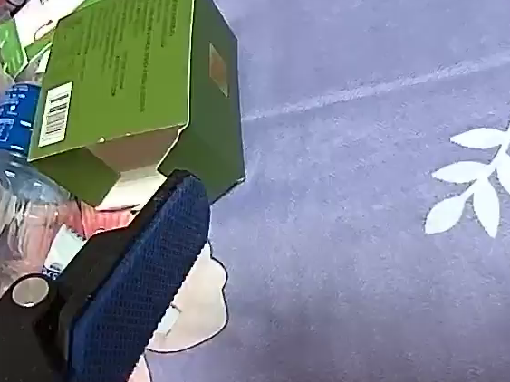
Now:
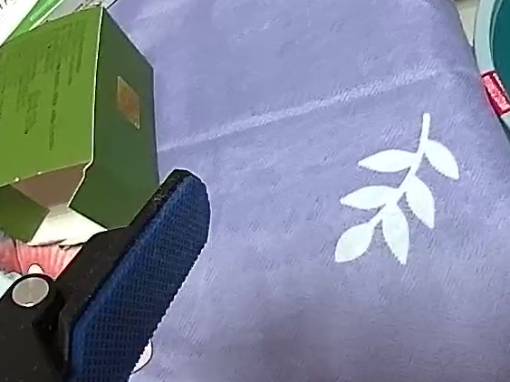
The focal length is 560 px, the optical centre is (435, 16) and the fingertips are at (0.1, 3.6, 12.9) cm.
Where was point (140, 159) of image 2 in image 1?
[226, 127]
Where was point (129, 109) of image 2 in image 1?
[219, 77]
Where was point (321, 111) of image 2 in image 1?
[412, 88]
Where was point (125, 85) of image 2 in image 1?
[215, 53]
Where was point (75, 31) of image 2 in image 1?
out of view
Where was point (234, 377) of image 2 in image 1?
[312, 348]
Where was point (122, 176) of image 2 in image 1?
[210, 142]
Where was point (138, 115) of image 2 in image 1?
[226, 83]
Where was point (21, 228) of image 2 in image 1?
[91, 192]
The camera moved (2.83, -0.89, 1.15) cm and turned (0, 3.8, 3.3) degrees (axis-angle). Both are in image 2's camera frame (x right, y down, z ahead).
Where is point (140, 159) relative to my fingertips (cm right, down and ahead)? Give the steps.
In image 1: (226, 127)
Lens distortion: too large to triangulate
Depth by eye ≈ 24.0 cm
Right of the camera ≈ -14.4 cm
Down from the camera ≈ 7.0 cm
Offset = (right, down, depth) − fingertips = (-14.4, 7.0, 24.0) − (0.1, 3.6, 12.9) = (-14.5, 3.4, 11.1) cm
If I closed now, would that point be between the fingertips? no
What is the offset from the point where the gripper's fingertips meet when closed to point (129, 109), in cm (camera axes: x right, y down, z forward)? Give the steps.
In image 1: (219, 77)
Lens distortion: too large to triangulate
Depth by eye ≈ 24.7 cm
Right of the camera ≈ -15.3 cm
Down from the camera ≈ 4.7 cm
Offset = (right, down, depth) − fingertips = (-15.3, 4.7, 24.7) − (0.1, 3.6, 12.9) = (-15.4, 1.1, 11.8) cm
If I closed now, would that point be between the fingertips? no
